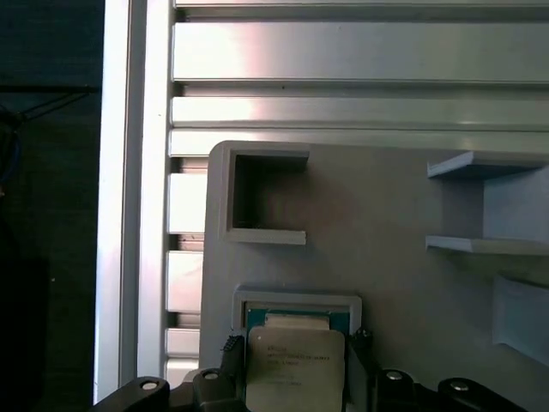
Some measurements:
The distance between the lens and the grey fixture at x=386, y=215 is 0.167m.
The range from the camera to the point at x=364, y=72 is 0.175m.
In this photo, of the point at x=123, y=108 and the point at x=51, y=252, the more distant one is the point at x=51, y=252.
Seen from the camera, of the point at x=437, y=378 and the point at x=92, y=45 the further one is the point at x=92, y=45.
The depth at the point at x=426, y=339 is 0.164m.
The 3D distance between the grey fixture at x=386, y=215 and the point at x=364, y=72 comes to 0.074m.
In camera coordinates, the point at x=467, y=215 has a depth of 0.165m.
The distance of the point at x=467, y=215 from the point at x=92, y=45 is about 1.228m.
